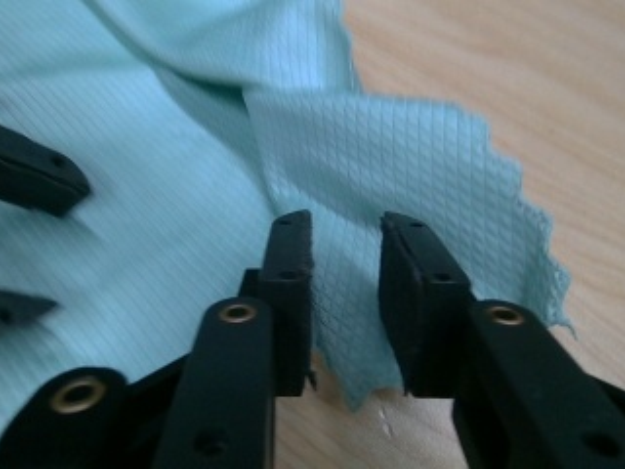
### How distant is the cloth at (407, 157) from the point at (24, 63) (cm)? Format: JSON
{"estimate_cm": 14.4}

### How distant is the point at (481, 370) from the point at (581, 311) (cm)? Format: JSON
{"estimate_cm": 9.0}

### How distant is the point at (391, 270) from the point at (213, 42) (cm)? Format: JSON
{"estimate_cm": 11.7}

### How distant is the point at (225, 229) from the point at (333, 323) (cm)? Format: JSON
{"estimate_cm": 5.0}

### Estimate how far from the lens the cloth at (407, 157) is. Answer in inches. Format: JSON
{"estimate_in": 4.7}

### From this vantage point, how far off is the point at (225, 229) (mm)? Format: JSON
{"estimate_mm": 133}

